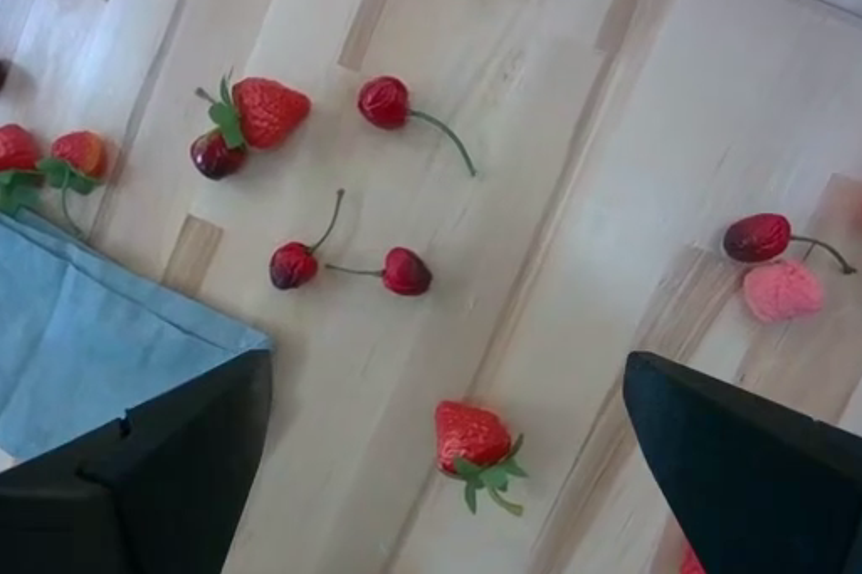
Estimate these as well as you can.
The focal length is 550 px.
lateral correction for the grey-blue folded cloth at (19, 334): left
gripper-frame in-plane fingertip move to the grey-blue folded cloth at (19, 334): left 213 mm, then down 70 mm
